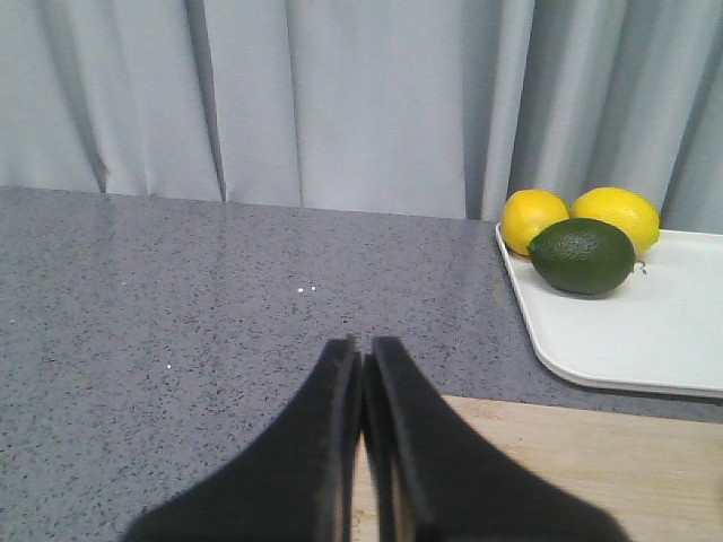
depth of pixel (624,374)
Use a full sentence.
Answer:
Pixel (624,374) lies at roughly 39.6 cm from the camera.
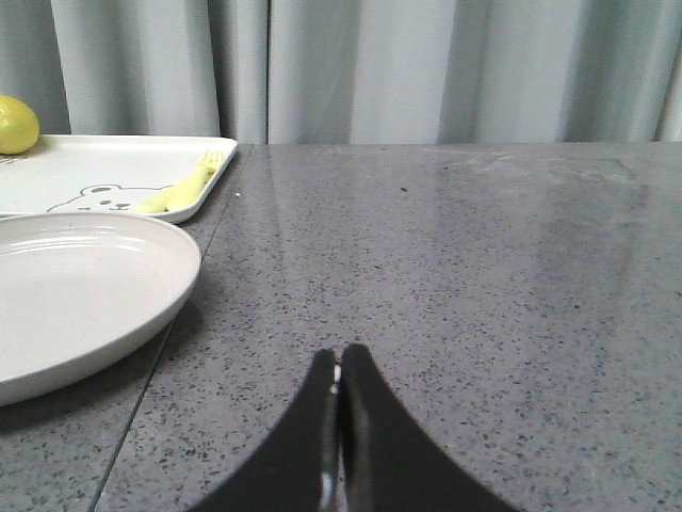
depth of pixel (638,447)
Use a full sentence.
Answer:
Pixel (638,447) lies at roughly 22.2 cm from the camera.
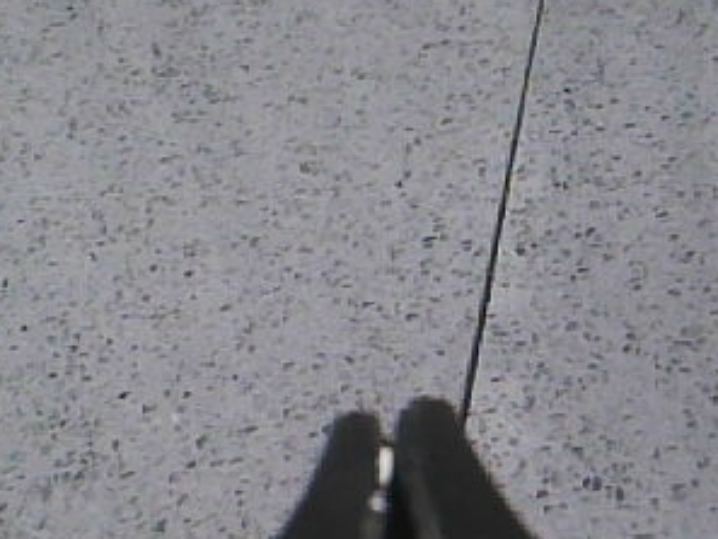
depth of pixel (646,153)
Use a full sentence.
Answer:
Pixel (646,153) lies at roughly 31.7 cm from the camera.
